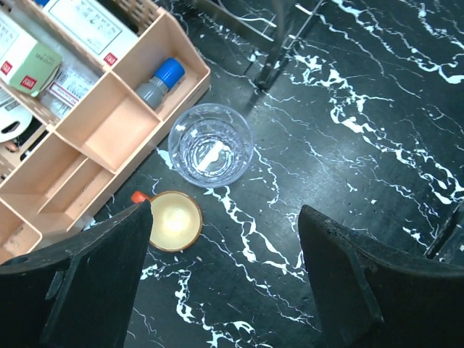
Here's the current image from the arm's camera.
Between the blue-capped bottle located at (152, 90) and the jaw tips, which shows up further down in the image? The jaw tips.
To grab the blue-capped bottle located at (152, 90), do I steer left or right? Left.
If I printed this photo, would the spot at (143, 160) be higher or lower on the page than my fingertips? Higher.
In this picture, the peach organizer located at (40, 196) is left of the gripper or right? Left.
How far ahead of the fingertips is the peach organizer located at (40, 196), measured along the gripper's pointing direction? 0.112 metres.
